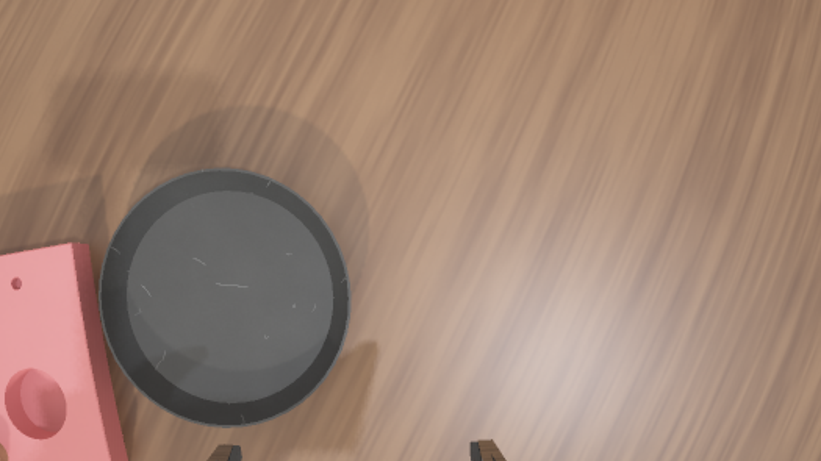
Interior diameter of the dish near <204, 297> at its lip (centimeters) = 9.7
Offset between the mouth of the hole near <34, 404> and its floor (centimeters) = 1.4
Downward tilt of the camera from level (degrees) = 86
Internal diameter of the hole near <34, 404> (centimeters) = 3.0
